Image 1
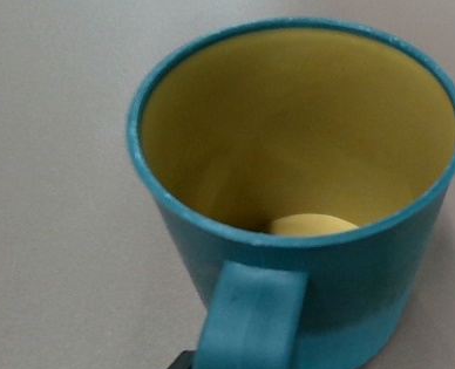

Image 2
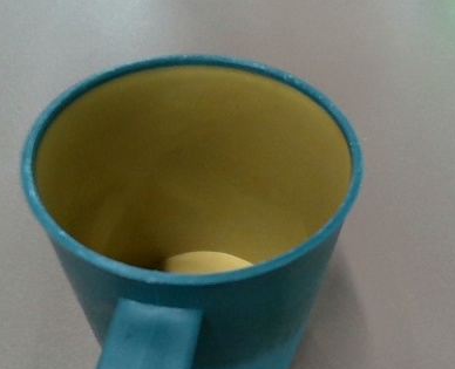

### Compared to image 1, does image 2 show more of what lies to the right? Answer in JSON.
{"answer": "yes"}

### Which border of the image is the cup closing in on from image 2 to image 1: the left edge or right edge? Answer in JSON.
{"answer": "right edge"}

